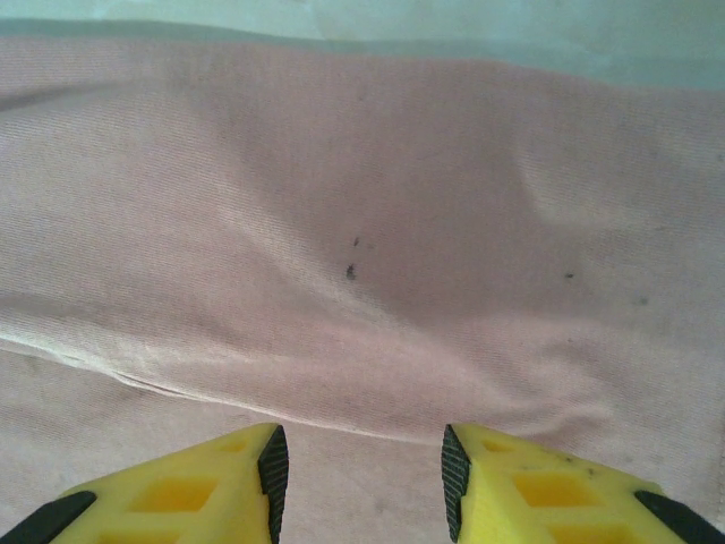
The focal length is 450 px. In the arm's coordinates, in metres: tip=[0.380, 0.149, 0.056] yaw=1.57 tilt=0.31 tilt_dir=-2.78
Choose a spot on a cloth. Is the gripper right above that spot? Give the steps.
Cloth: at (340, 261)
Where the gripper would land: (380, 368)
Gap right in the picture ≈ -0.012 m
Gap up in the picture ≈ 0.033 m
Picture right, in the arm's axes = (cos(yaw), sin(yaw)) = (cos(1.57), sin(1.57)) = (0.001, 1.000)
Picture up, in the arm's axes = (-sin(yaw), cos(yaw)) = (-1.000, 0.001)
Move = gap right · picture right + gap up · picture up = -0.012 · (0.001, 1.000) + 0.033 · (-1.000, 0.001) = (-0.033, -0.012) m
New position = tip + move = (0.380, 0.149) + (-0.033, -0.012) = (0.347, 0.137) m
Distance to move = √((-0.033)² + (-0.012)²) = 0.035 m
Lined up (within 0.02 m)? 0.035 ≥ 0.02, so no
